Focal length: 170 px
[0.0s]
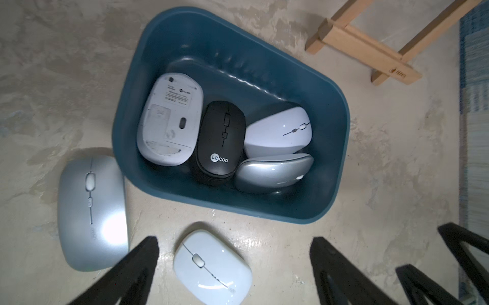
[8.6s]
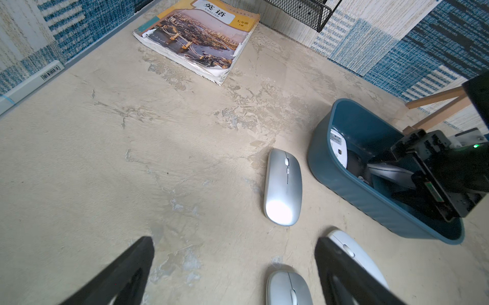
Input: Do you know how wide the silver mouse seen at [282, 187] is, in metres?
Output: 0.055
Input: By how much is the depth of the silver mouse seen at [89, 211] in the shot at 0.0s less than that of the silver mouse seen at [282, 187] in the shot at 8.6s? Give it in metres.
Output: 0.075
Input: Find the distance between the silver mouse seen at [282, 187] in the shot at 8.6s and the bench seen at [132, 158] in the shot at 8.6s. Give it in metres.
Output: 0.200
